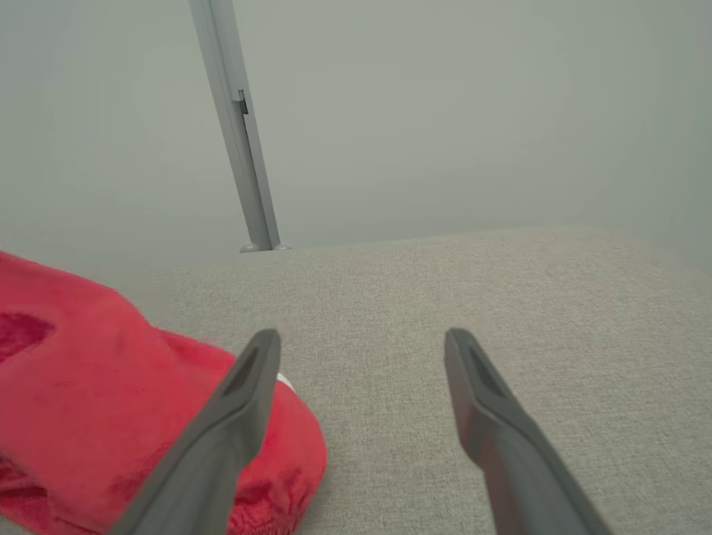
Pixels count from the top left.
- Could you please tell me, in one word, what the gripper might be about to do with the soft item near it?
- Grasping
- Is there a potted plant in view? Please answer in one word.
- No
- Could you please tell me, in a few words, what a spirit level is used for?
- Checking whether surfaces are level
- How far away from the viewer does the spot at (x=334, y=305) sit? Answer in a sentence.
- I'd estimate 33.3 centimetres.
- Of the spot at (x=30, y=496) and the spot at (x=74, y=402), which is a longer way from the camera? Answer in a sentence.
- The spot at (x=30, y=496) is farther.
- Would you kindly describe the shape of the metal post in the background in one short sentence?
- It is long, straight and narrow.
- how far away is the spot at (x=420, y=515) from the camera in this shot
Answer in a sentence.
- The camera is 17.7 centimetres from the spot at (x=420, y=515).
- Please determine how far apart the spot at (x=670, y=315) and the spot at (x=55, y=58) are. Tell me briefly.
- Roughly 84.6 centimetres in a straight line.
